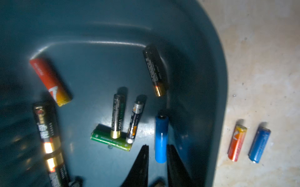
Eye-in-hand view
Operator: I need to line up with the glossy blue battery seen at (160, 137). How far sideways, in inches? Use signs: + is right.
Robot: +0.3
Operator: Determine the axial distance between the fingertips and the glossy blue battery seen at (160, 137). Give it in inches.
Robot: 0.6
